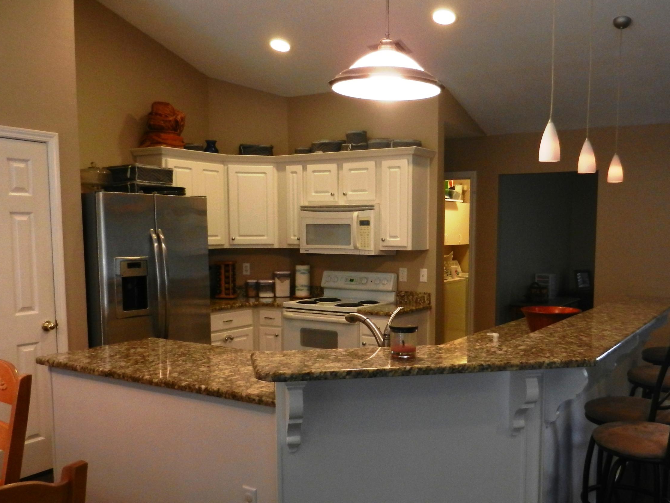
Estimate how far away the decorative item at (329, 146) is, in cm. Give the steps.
Edges: (310, 146), (341, 145)
Actual span ≈ 26.8 cm
Span in pixels = sqrt((341 - 310)^2 + (146 - 145)^2) = 31 px
Focal length ≈ 650 px
Distance from the camera = focal length * actual span / span in pixels = 650 * 26.8 / 31 = 561.9 cm
